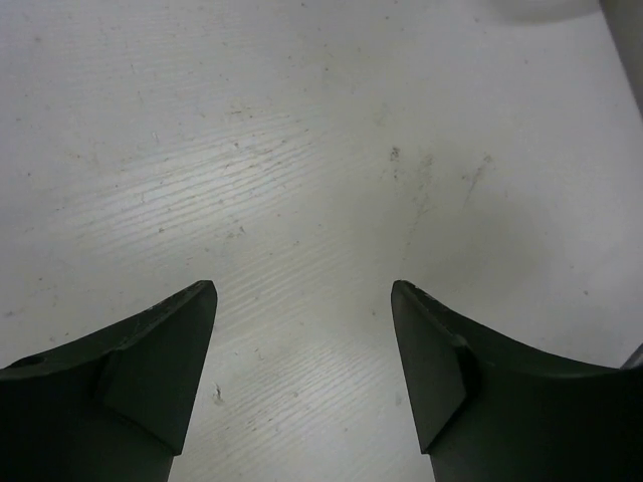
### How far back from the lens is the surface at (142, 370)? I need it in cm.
Roughly 9.0 centimetres.

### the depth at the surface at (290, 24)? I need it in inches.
Roughly 10.3 inches.

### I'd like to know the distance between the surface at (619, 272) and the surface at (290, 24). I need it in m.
Roughly 0.401 metres.

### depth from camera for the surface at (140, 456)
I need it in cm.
Roughly 8.9 centimetres.

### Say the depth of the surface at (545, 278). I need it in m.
Roughly 0.346 metres.

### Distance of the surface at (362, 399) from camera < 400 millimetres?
Yes.

